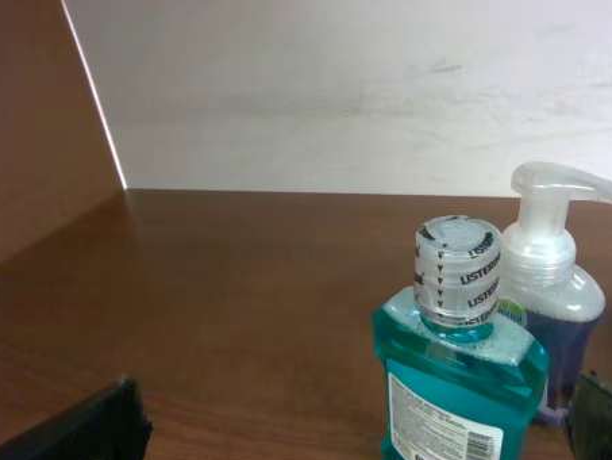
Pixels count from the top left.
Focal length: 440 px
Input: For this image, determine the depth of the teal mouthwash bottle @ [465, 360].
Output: 166mm.
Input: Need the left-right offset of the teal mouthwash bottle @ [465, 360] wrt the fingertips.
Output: Should be 41mm right.
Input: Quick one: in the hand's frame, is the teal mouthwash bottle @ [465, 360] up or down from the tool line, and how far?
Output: Shift 41mm down.
